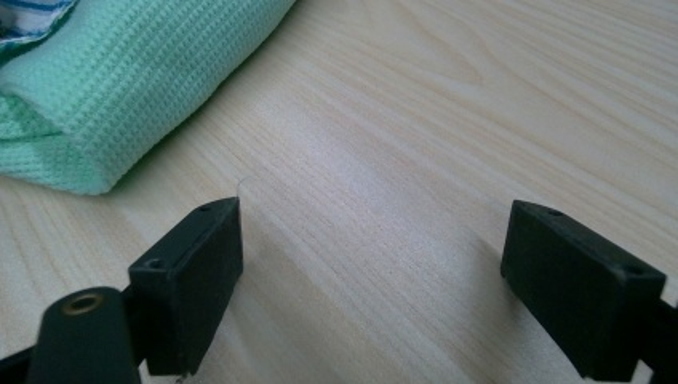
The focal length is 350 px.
Is the green cloth near (120,88) farther from the camera than the surface at (287,130)? (Y/N)
N.
quick q: the surface at (170,200) under 170 millimetres from the cam? (Y/N)
Y.
i need the depth for the surface at (178,66)
I need it in mm. Number only.
117
camera to the surface at (242,288) distance pls
I need it in mm. Number only.
101
From this vantage point, how far off is the surface at (414,274) in mm? Number only.
103
